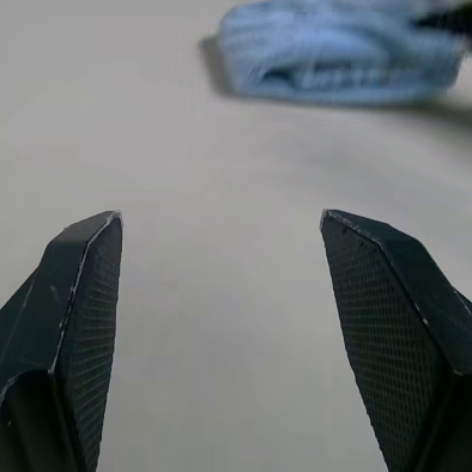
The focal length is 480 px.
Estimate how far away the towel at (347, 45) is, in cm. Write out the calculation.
Real size: about 17.1 cm
Endpoints: (221, 52), (465, 39)
Apparent size = sqrt((465 - 221)^2 + (52 - 39)^2) = 244 px
Distance from the camera = focal length * real size / apparent size = 480 * 17.1 / 244 = 33.6 cm
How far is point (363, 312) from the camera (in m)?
0.081
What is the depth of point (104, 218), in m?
0.092
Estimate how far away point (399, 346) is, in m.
0.068
